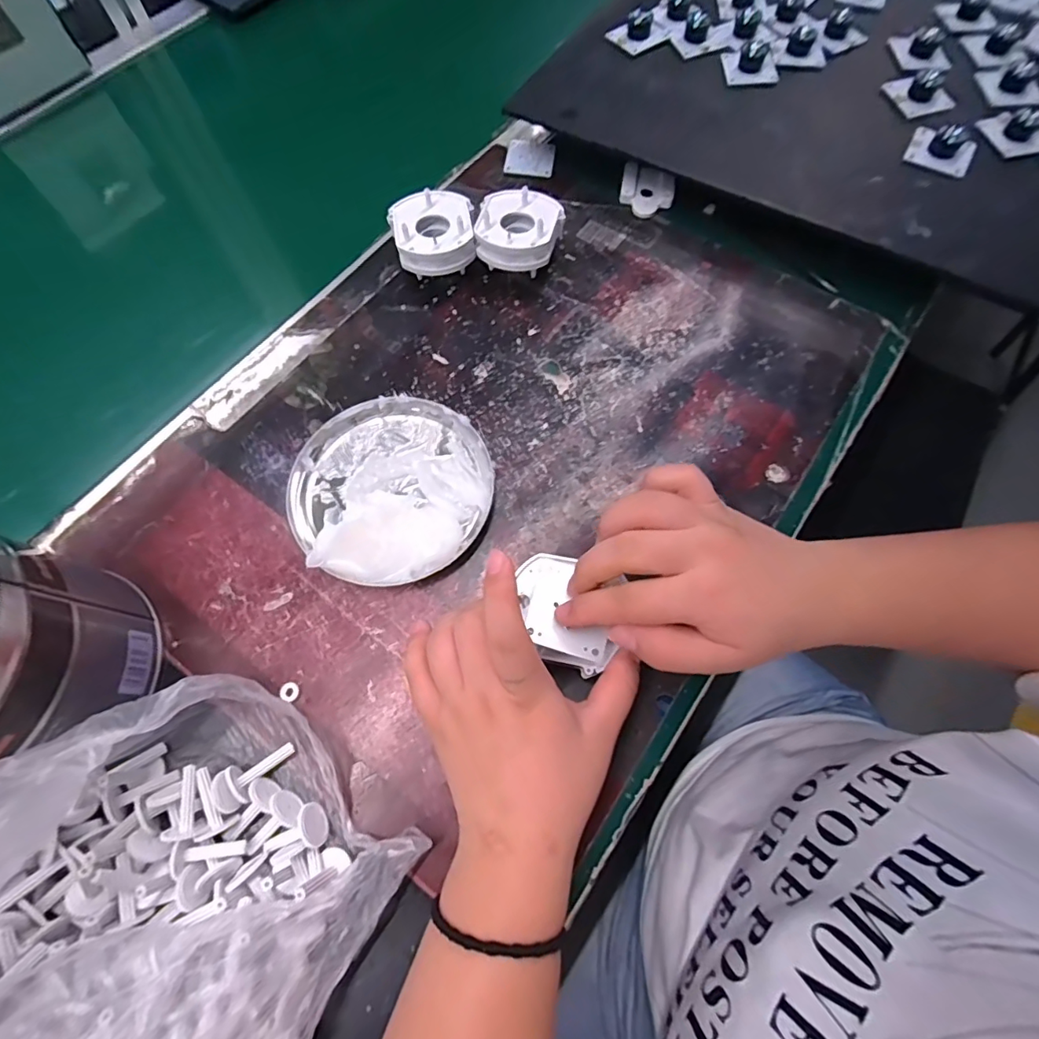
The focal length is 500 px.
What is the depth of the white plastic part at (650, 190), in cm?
42.3
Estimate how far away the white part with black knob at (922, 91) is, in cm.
41.1
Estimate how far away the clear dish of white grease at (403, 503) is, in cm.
32.2
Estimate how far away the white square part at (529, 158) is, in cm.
44.9
